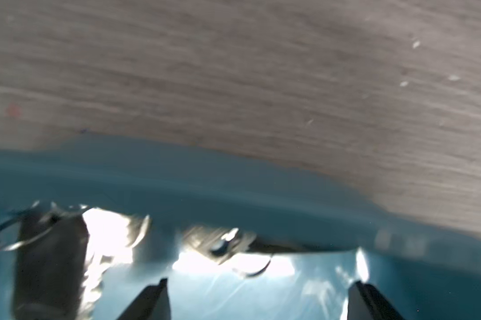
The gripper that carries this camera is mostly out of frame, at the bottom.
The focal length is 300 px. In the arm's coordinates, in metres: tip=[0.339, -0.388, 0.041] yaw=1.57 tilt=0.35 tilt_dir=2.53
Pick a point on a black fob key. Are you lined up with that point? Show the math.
Black fob key: at (49, 274)
Going straight down, the gripper lands at: (240, 266)
Gap right in the picture ≈ -0.061 m
Gap up in the picture ≈ 0.011 m (measured in the arm's xy plane; from this camera angle, the point appears below the landing spot)
Picture right, in the arm's axes = (cos(yaw), sin(yaw)) = (cos(1.57), sin(1.57)) = (0.001, 1.000)
Picture up, in the arm's axes = (-sin(yaw), cos(yaw)) = (-1.000, 0.001)
Move = gap right · picture right + gap up · picture up = -0.061 · (0.001, 1.000) + 0.011 · (-1.000, 0.001) = (-0.011, -0.061) m
New position = tip + move = (0.339, -0.388) + (-0.011, -0.061) = (0.328, -0.449) m
Distance to move = √((-0.011)² + (-0.061)²) = 0.062 m
Lined up (within 0.02 m)? 0.062 ≥ 0.02, so no
